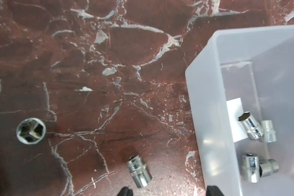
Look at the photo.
(1) Measure the small socket seen at 139,173 for me, longest side. I need it in centimetres. A rough figure will do. Just the number.
Solution: 3
(2) Confirm or deny: the small socket seen at 139,173 is wider than 4 centimeters. True or false?
Solution: false
(3) Work out how far the small socket seen at 139,173 is from the camera's viewpoint. I need it in centimetres. A rough figure will do. Just the number.
Solution: 16
